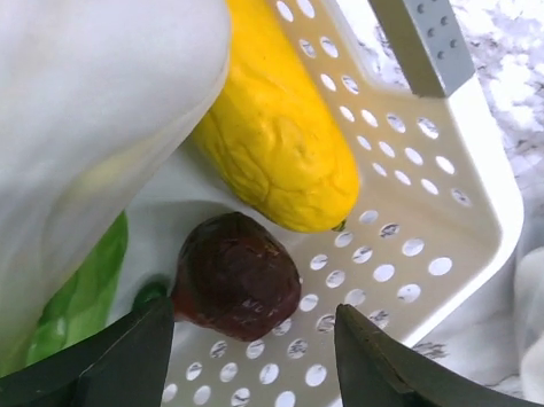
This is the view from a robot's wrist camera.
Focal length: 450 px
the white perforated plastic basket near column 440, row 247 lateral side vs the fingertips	Right.
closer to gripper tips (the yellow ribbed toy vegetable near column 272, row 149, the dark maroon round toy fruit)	The dark maroon round toy fruit.
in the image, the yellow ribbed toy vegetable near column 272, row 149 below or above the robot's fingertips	Above.
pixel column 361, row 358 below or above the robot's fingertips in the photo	Below.
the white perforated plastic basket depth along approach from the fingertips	0.027 m.
